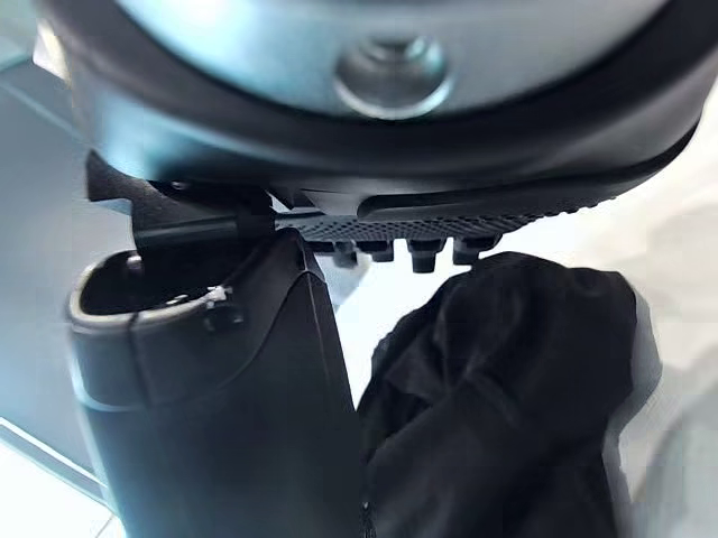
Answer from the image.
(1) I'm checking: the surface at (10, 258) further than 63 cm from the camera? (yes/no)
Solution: Yes.
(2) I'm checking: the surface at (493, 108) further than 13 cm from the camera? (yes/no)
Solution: No.
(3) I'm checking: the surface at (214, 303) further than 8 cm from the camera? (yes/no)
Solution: No.
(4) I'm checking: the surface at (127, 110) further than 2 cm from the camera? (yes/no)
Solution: Yes.
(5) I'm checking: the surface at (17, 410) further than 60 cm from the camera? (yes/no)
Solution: Yes.
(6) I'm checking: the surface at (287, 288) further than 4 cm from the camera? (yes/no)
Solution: Yes.
